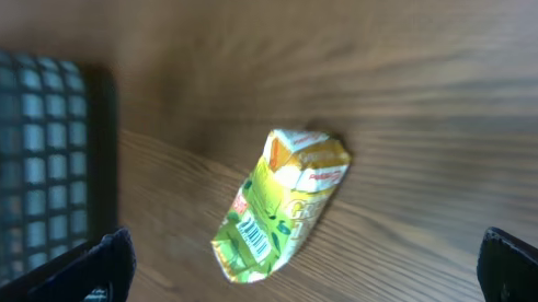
Regarding the picture, is the packet down or up from the barcode?
[A] up [B] down
Answer:
[A]
Does the packet measure wider than 10 cm?
[A] Yes [B] No
Answer:
[B]
